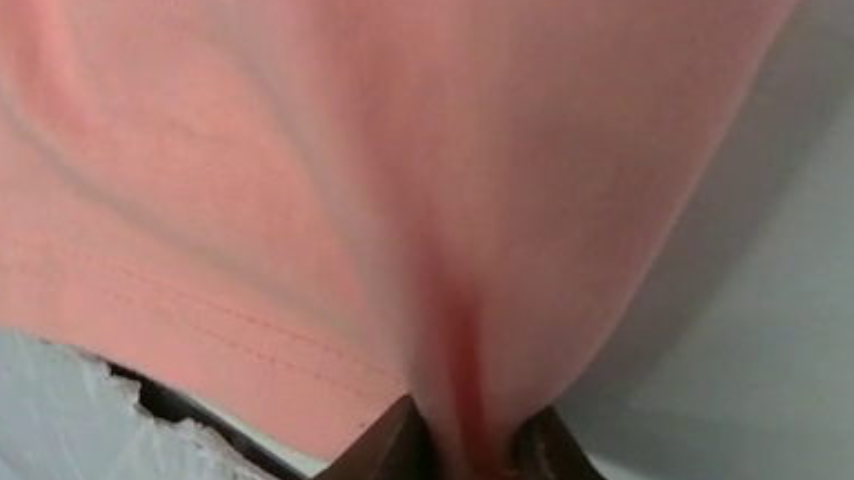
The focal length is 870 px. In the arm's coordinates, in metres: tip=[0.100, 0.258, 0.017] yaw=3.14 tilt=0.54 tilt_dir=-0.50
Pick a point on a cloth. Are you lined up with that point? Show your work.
Cloth: pixel (303, 96)
Spot straight below the gripper: (473, 419)
Error right in the picture ≈ -0.018 m
Error up in the picture ≈ 0.058 m
Picture right, in the arm's axes = (cos(yaw), sin(yaw)) = (cos(3.14), sin(3.14)) = (-1.000, 0.002)
Picture up, in the arm's axes = (-sin(yaw), cos(yaw)) = (-0.002, -1.000)
Move = error right × picture right + error up × picture up = -0.018 × (-1.000, 0.002) + 0.058 × (-0.002, -1.000) = (0.018, -0.058) m
New position = tip + move = (0.100, 0.258) + (0.018, -0.058) = (0.118, 0.200) m
Length of the move = √(0.018² + (-0.058)²) = 0.061 m
Lined up (within 0.02 m)? 0.061 ≥ 0.02, so no
